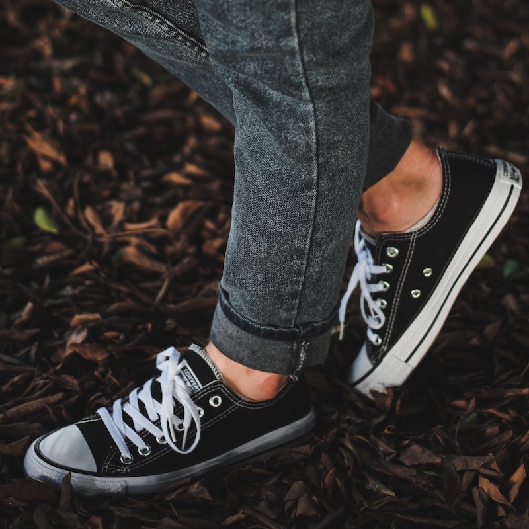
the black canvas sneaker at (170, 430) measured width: 11.7 centimeters
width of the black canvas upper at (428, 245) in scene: 8.9 centimeters
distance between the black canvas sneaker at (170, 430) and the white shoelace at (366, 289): 24.5 centimeters
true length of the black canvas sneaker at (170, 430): 27.4 centimeters
